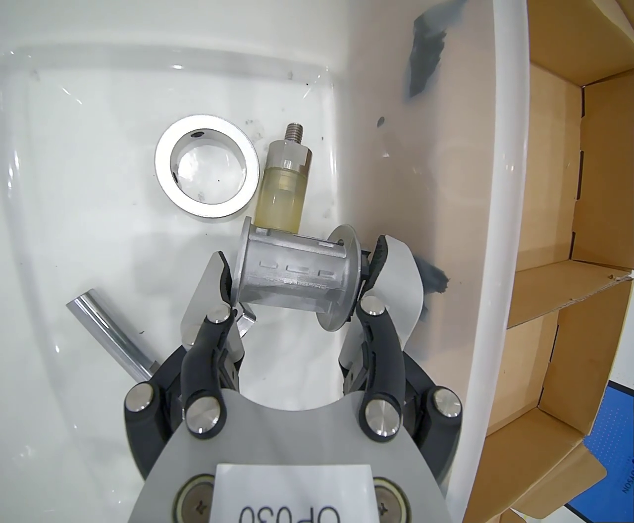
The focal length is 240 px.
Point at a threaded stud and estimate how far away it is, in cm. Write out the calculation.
Pixel: (281, 192)
Edge pixels: (263, 172), (307, 180)
Apparent size = sqrt((307 - 263)**2 + (180 - 172)**2) = 45 px
Actual size ~ 2.3 cm
Distance = focal length * actual size / apparent size = 240 * 2.3 / 45 = 12.3 cm
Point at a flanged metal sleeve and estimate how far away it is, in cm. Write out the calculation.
Pixel: (297, 291)
Edge pixels: (237, 259), (359, 282)
Apparent size = sqrt((359 - 237)**2 + (282 - 259)**2) = 124 px
Actual size ~ 5.2 cm
Distance = focal length * actual size / apparent size = 240 * 5.2 / 124 = 10.1 cm
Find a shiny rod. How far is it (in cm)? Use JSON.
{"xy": [106, 328], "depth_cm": 11.9}
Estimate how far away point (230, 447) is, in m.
0.06
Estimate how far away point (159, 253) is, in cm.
12.8
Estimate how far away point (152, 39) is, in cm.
10.9
